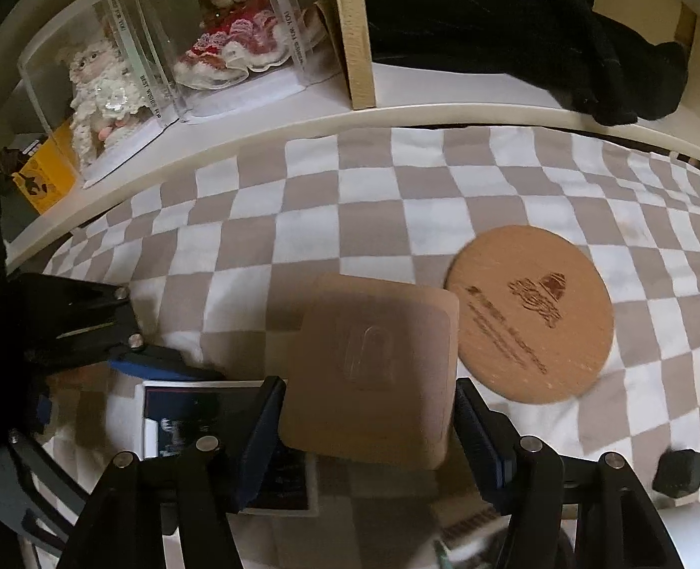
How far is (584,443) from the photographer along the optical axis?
0.453ft

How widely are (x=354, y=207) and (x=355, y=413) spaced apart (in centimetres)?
19.0

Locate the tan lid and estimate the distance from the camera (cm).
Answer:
[372, 374], 9.9 cm

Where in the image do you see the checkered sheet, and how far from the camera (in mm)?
(267,229), 254 mm

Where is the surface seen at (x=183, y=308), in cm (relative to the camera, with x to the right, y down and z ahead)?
(-13.8, 1.8, 22.9)

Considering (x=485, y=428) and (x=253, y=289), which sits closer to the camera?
(x=485, y=428)

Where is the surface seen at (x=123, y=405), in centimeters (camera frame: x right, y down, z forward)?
(-19.1, 9.6, 19.2)

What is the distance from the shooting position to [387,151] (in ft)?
0.903

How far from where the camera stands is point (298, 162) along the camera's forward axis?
0.940 feet

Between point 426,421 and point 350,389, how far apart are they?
27mm

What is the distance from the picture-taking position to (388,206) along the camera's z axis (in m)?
0.247

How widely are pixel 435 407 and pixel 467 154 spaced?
0.254 meters

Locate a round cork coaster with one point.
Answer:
[530, 312]

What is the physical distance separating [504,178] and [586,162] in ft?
0.390

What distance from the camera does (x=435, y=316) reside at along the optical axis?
107 mm

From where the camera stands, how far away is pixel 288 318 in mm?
210

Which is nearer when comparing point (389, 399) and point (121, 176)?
point (389, 399)

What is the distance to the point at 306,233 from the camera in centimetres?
24.5

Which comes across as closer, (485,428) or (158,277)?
(485,428)

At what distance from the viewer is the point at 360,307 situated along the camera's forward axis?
112mm
